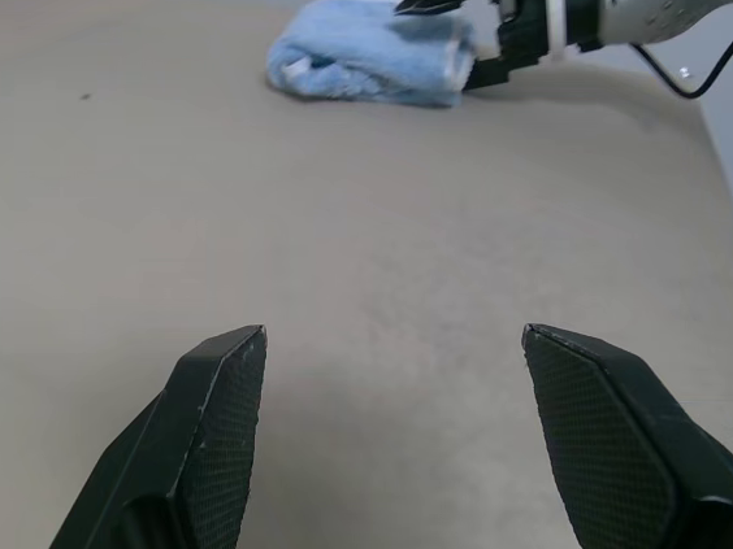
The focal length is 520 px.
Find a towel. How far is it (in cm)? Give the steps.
Location: (367, 46)
Endpoints: (275, 42), (476, 56)
Apparent size = √((476 - 275)² + (56 - 42)²) = 201 px
Physical size ≈ 14.6 cm
Depth = focal length · physical size / apparent size = 520 · 14.6 / 201 = 37.8 cm
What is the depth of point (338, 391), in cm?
18.9
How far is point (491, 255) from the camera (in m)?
0.251
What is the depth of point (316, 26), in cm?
36.9
